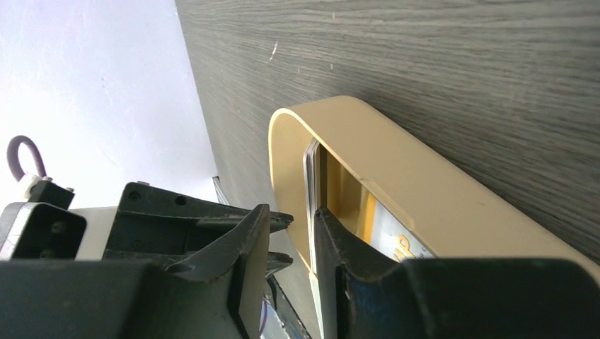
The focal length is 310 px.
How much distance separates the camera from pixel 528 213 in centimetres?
10.2

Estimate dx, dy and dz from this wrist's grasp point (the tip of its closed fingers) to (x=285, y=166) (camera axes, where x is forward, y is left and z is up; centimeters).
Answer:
(4.3, 0.4, 2.2)

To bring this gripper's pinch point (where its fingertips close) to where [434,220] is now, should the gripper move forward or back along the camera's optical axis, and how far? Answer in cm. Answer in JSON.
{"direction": "back", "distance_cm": 5.5}

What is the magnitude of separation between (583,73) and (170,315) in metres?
0.11

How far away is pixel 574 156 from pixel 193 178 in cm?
81.1

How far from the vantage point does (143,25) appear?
0.61 m

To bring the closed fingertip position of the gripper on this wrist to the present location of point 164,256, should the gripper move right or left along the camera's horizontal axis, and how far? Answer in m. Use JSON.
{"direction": "left", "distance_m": 0.083}

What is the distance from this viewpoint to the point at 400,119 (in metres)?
0.14

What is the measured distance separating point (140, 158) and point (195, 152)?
129 mm

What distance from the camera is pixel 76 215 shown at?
8.11 inches

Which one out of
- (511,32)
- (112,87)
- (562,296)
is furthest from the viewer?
(112,87)

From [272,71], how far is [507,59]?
0.625ft

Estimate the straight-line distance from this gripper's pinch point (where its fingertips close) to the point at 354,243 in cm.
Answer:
6.1

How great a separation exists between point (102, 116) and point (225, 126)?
34.2 cm

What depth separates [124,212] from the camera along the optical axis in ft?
0.67

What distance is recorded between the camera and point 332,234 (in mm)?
99

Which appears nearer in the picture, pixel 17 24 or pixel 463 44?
pixel 463 44

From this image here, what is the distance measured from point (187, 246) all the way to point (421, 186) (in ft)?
0.52

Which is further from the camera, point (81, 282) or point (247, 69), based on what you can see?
point (247, 69)

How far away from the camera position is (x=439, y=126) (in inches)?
4.85

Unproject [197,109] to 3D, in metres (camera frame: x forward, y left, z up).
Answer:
(0.738, 0.240, 0.154)

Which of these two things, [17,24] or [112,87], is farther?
[112,87]

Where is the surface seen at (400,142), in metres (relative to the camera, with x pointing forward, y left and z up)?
(0.126, -0.043, 0.013)

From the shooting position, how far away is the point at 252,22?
26.2cm

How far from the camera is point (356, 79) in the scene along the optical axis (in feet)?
0.53

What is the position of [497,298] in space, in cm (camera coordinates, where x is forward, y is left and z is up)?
(3.2, -2.1, -1.3)

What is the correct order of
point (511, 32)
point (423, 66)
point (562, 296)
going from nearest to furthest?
point (562, 296)
point (511, 32)
point (423, 66)
